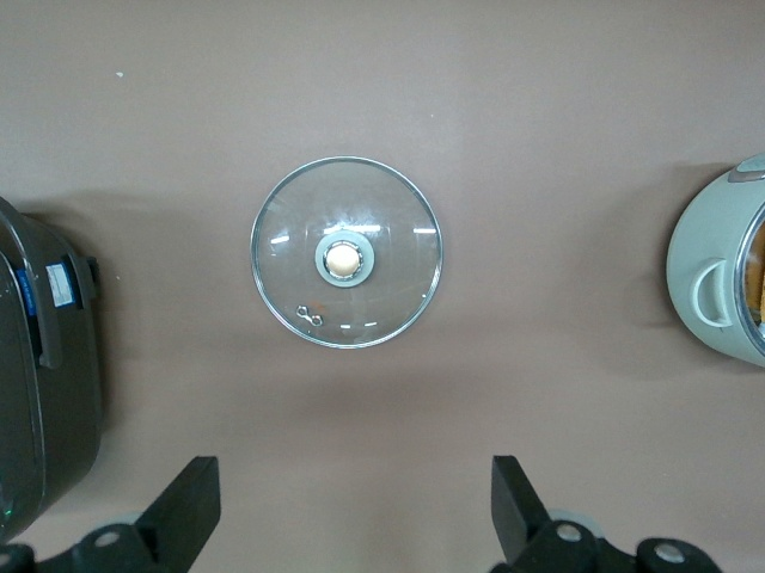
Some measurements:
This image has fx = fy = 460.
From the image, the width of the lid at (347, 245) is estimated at 24 cm.
